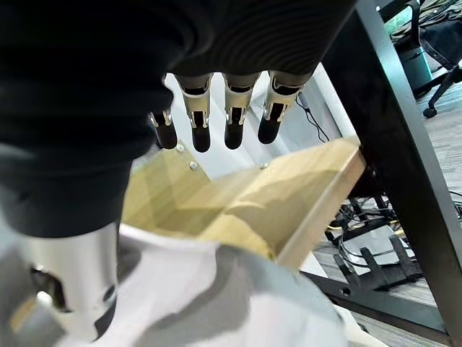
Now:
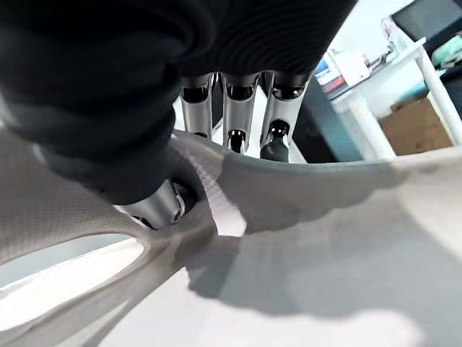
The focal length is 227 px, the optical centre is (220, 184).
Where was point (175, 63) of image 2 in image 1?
on the gripper
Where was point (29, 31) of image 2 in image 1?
on the gripper
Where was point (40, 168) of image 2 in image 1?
out of view
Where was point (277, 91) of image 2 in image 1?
on the gripper
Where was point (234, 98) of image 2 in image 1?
on the gripper
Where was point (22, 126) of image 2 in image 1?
on the gripper
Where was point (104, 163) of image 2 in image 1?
on the gripper
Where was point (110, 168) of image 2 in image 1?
on the gripper
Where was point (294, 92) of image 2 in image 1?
on the gripper
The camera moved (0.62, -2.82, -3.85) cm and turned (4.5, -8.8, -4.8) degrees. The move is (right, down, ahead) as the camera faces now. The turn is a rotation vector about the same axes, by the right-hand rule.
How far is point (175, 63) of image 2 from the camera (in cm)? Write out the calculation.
Same point in image 1: it moves with the camera, so can't triangulate
Depth by eye ≈ 5.7 cm
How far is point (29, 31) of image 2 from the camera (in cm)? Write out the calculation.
Same point in image 1: it moves with the camera, so can't triangulate
Depth by eye ≈ 3.8 cm
